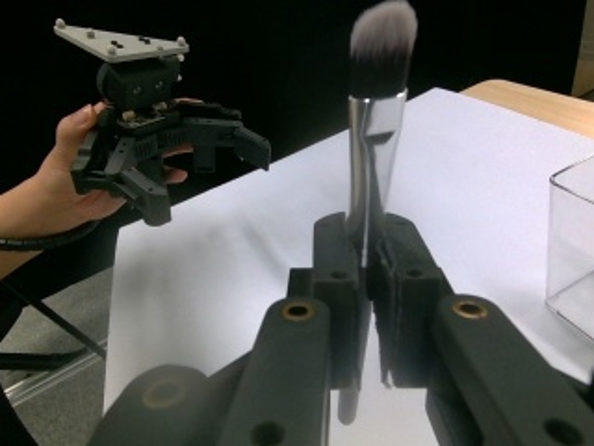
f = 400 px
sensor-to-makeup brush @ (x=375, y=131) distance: 7.9 cm
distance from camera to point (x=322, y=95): 103.2 cm
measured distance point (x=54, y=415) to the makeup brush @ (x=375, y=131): 153.7 cm
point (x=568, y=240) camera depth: 21.0 cm
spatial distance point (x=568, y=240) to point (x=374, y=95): 19.4 cm
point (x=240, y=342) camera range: 32.4 cm
